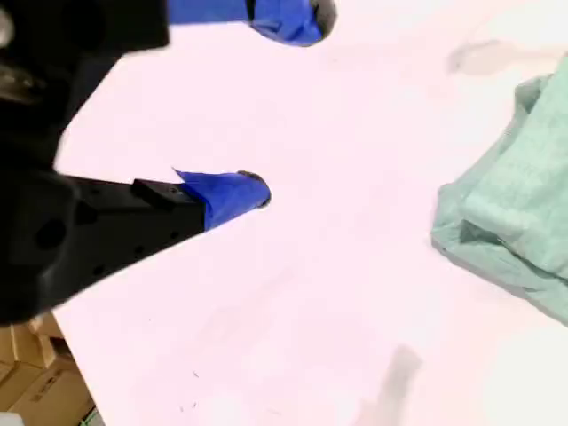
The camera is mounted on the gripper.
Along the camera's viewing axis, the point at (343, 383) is 21.1 cm out.
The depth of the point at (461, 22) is 21.3 cm.
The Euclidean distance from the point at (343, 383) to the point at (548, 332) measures 11.1 cm.
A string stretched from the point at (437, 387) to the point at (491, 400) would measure 2.4 cm.
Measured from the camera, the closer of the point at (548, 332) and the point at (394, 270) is the point at (548, 332).
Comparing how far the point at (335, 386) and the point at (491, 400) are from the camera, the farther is the point at (335, 386).
